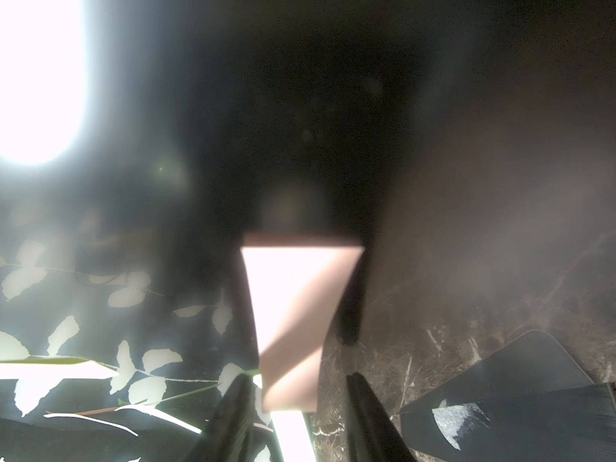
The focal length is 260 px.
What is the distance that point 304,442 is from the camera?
102 mm

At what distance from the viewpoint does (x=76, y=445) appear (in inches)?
18.55

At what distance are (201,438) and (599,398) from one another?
0.37 m

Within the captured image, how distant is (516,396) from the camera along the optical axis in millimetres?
312

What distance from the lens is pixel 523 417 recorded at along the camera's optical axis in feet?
0.99

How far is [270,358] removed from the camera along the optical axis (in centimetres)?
6.9

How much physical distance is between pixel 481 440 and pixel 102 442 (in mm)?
668

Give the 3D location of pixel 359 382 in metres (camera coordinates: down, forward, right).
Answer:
(0.090, 0.165, 0.032)

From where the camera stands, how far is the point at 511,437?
0.31 metres

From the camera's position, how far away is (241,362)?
0.851ft

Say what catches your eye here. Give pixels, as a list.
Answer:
- pale pink sticky note [297, 304]

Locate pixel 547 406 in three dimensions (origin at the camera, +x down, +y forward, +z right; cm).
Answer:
(17.5, 28.8, 25.6)

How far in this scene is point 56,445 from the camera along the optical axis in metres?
0.46

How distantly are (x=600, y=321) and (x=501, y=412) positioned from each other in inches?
6.47

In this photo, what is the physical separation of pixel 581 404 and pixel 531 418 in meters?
0.05
